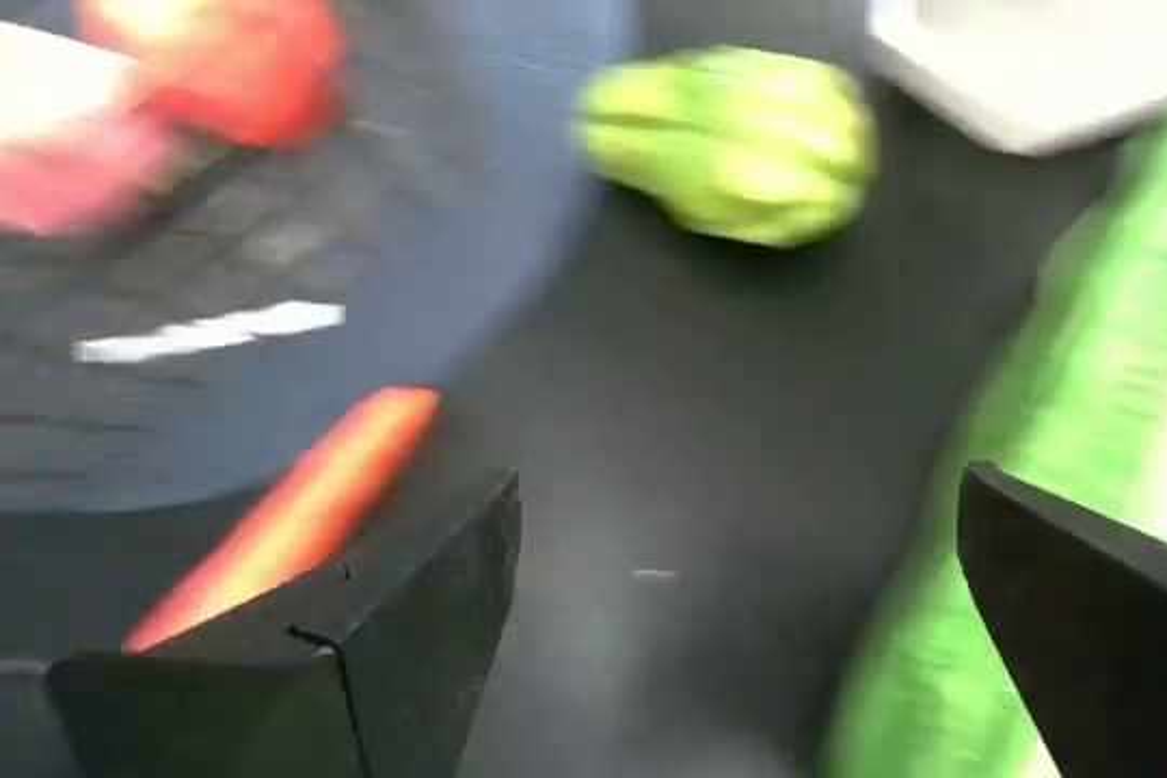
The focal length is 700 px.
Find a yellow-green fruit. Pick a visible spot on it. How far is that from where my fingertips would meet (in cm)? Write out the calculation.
Where the fingertips would meet: pixel (751, 503), depth ≈ 10.9 cm
Yellow-green fruit: pixel (727, 128), depth ≈ 22.0 cm
Forward = object depth − fingertip depth = 22.0 − 10.9 = 11.1 cm
Right of the fingertips ≈ 0.3 cm
Down from the fingertips ≈ -9.8 cm
Total distance = √(forward² + right² + down²) = √(11.1² + 0.3² + (-9.8)²) = 14.8 cm
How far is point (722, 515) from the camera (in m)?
0.236
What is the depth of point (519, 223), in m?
0.282
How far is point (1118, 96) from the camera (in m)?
0.231
